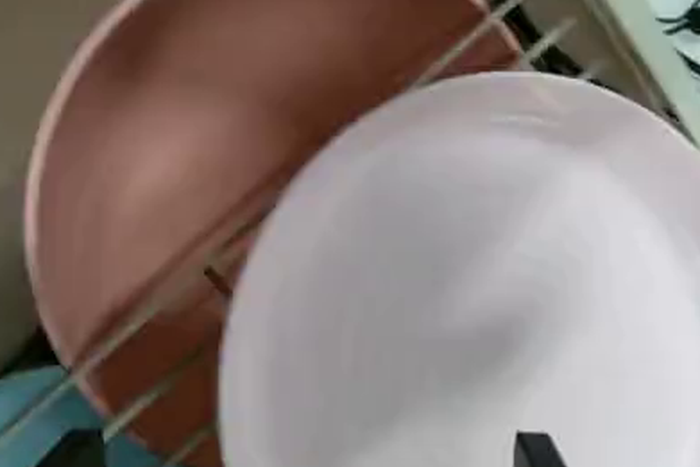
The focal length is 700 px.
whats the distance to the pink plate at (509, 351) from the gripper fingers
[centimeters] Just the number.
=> 9
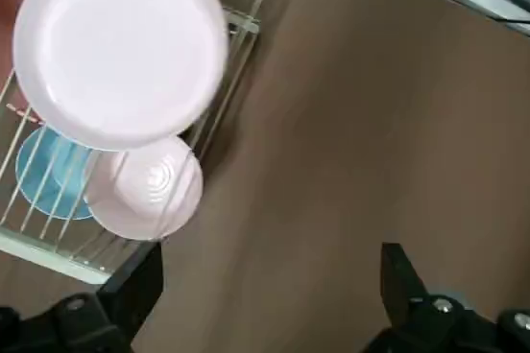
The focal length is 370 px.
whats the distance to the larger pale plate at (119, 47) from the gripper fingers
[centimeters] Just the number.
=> 27
